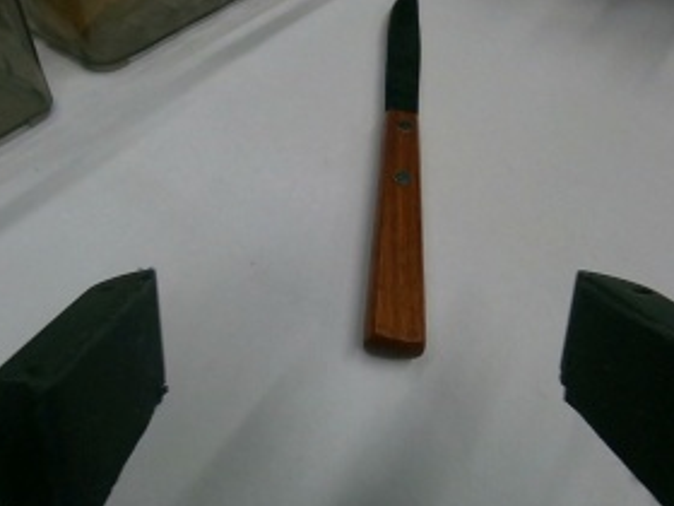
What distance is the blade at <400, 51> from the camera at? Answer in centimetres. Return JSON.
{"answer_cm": 23.0}

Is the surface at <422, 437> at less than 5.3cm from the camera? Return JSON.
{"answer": false}

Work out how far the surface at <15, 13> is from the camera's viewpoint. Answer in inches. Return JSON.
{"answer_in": 6.2}

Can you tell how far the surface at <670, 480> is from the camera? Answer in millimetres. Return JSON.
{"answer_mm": 72}

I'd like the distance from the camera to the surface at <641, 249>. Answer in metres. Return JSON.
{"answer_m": 0.183}

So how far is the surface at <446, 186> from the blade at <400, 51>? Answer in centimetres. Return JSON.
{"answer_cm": 7.7}

